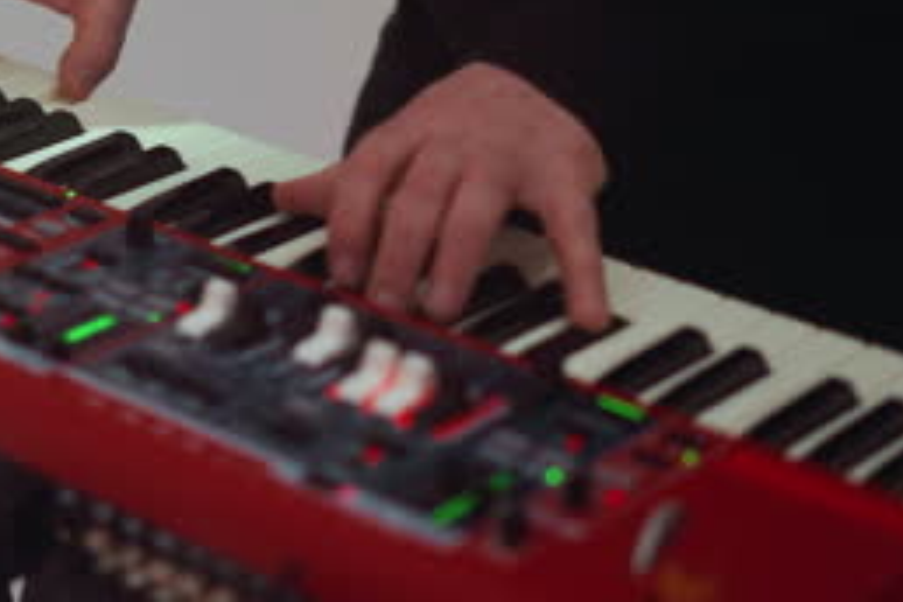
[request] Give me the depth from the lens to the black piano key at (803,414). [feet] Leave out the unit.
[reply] 6.0
